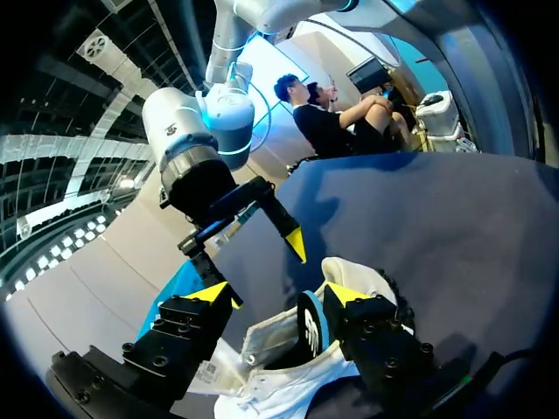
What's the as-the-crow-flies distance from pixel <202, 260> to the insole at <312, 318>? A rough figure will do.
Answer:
Approx. 14 centimetres.
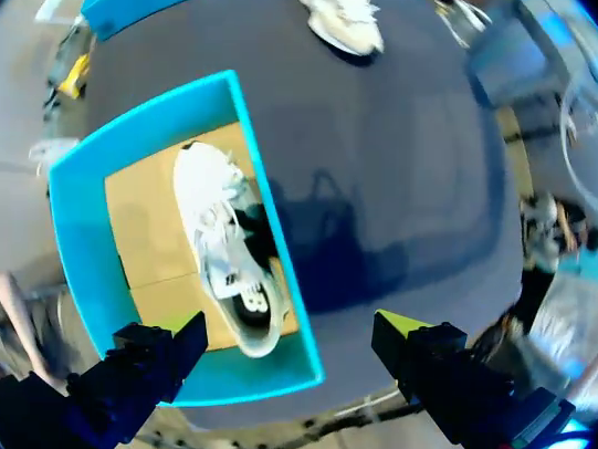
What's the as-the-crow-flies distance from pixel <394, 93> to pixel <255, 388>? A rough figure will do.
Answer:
Approx. 54 centimetres.
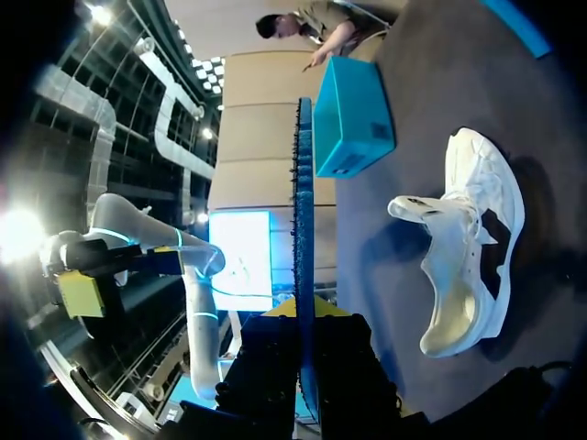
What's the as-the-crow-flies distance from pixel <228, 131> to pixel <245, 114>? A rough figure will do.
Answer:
Approx. 32 centimetres.
